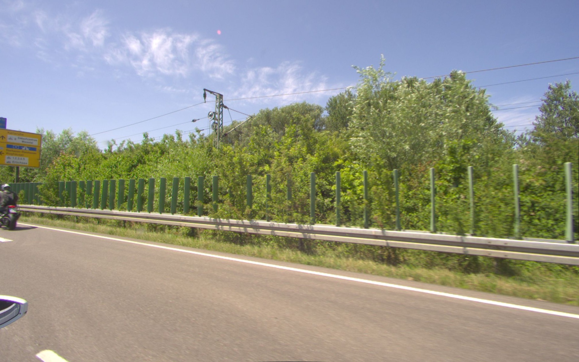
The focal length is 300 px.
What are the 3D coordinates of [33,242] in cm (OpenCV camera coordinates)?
(-746, 155, 860)

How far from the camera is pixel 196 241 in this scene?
8.41m

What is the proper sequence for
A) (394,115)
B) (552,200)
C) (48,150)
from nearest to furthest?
(552,200), (394,115), (48,150)

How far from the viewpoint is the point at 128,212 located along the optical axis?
10.8 metres

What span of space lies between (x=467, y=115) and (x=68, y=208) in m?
16.2

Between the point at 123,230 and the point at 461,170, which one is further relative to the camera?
the point at 123,230

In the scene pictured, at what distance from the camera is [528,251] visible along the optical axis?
4.71 m

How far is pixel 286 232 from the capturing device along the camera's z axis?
7137 millimetres

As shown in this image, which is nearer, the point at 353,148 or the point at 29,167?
the point at 353,148

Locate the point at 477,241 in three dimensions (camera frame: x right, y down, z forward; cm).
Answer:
(318, 89, 502)

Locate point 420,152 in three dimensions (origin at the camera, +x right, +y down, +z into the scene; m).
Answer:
(4.01, -1.01, 9.07)

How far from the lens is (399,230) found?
238 inches

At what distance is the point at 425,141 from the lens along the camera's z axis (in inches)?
374

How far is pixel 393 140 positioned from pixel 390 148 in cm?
45

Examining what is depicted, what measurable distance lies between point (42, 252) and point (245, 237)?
488 cm

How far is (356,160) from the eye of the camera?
1048 centimetres

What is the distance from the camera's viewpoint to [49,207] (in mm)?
14792

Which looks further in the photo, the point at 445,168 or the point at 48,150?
the point at 48,150

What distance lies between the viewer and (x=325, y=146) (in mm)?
9810

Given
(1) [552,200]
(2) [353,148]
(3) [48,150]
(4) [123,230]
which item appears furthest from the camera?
(3) [48,150]

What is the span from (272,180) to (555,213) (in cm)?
640

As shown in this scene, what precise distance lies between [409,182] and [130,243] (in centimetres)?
811

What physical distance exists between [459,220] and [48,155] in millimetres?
30839
